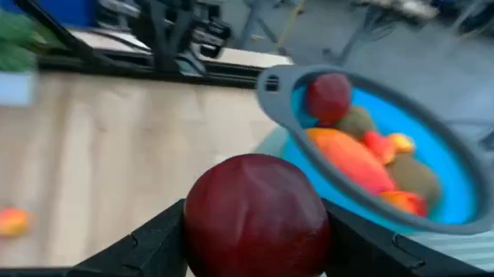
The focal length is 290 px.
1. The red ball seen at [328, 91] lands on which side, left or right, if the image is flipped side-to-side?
left
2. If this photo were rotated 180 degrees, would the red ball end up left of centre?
yes
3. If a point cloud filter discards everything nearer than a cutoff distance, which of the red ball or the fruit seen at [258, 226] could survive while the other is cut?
the red ball
